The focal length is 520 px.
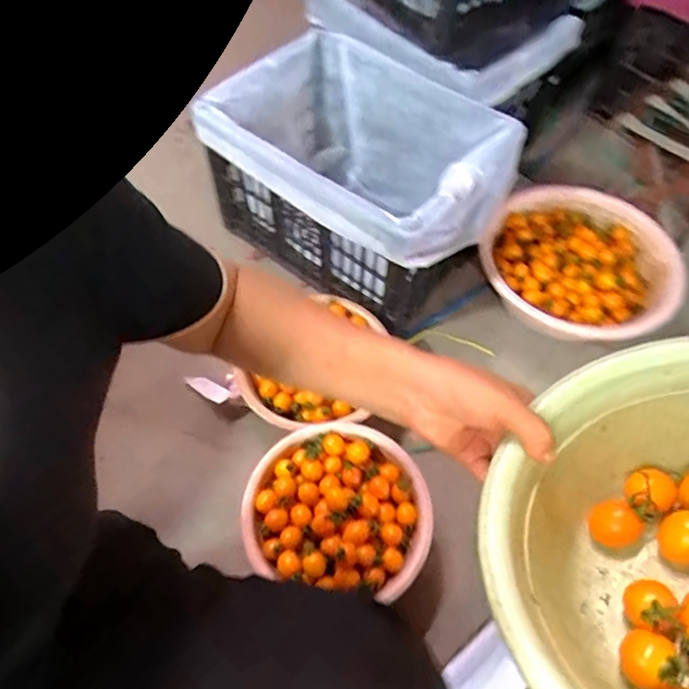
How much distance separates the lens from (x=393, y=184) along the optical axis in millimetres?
1135

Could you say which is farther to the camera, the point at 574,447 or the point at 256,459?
the point at 256,459

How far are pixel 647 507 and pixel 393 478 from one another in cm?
43.9

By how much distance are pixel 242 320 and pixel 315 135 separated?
91.8 centimetres

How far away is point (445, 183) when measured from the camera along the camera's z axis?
0.917 metres

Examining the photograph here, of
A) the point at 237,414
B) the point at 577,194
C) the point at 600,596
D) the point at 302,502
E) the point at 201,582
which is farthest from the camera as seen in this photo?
the point at 577,194

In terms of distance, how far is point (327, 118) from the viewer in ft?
3.802

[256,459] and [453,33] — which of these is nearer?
[256,459]

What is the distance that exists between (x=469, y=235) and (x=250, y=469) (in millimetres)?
557

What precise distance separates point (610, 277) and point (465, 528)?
0.535 m

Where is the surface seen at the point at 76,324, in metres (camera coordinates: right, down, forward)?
(-0.174, -0.013, 0.340)

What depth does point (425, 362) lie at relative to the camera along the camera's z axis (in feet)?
1.164

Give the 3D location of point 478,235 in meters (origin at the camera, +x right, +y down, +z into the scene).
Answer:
(0.240, -0.197, 0.941)

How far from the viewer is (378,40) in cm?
104.0

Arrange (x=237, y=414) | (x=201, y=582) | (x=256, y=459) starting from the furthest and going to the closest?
(x=237, y=414)
(x=256, y=459)
(x=201, y=582)

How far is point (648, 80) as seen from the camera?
1.150 m

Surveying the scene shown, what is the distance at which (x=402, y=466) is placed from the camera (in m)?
0.770

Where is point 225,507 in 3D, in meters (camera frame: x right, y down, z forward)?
(-0.181, 0.249, 0.796)

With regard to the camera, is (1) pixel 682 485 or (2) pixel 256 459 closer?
(1) pixel 682 485

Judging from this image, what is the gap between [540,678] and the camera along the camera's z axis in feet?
0.820

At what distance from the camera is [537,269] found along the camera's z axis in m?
1.013

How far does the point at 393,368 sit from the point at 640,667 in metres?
0.226

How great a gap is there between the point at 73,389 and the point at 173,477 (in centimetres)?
54.6
